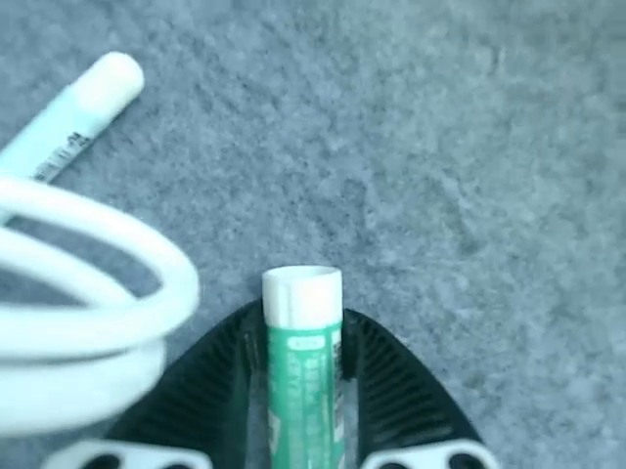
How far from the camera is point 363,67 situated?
4.57 inches

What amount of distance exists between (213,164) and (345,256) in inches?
1.70

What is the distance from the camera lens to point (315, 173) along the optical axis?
0.12 meters

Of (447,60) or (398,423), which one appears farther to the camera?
(447,60)

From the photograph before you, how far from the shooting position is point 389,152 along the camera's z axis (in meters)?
0.12

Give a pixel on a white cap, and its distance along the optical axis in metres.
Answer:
[303,299], 0.105 metres

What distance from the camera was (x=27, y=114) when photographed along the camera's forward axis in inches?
4.56

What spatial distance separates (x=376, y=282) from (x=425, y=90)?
5.3 centimetres

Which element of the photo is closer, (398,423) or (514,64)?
(398,423)

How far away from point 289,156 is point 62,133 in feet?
0.18

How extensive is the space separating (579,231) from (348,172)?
0.07 meters

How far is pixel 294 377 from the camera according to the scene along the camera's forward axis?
0.11 meters

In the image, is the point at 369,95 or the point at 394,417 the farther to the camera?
the point at 369,95

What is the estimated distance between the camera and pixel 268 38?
0.378 feet

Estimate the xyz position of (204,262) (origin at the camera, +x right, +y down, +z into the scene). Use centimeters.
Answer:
(-3.2, 0.7, 11.9)

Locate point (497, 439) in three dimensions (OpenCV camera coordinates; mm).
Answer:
(49, 58, 125)

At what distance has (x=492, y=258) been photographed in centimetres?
12.1

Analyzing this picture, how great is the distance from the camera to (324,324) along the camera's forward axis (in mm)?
107
